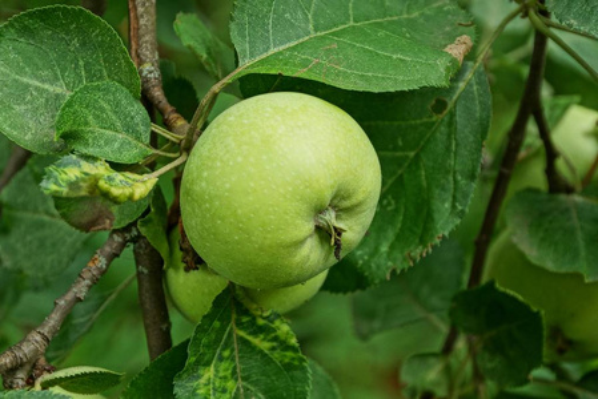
point (520,214)/the leaf stem at (205,111) closer to camera: the leaf stem at (205,111)
distance camera to the tree branch at (510,154): 58.8 cm
point (291,56) depth: 45.5 cm
